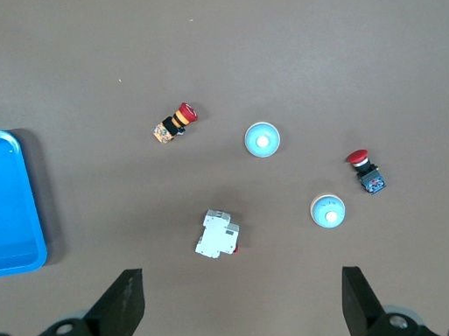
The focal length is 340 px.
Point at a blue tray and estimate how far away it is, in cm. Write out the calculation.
Pixel: (14, 249)
Edges: (14, 138), (14, 273)
Size in pixels = 273 − 138 = 135 px
Actual size ≈ 24.8 cm
Distance from the camera = focal length × actual size / size in pixels = 340 × 24.8 / 135 = 62.5 cm
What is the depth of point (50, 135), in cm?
61.5
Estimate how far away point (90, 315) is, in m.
0.12
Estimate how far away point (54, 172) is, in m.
0.62
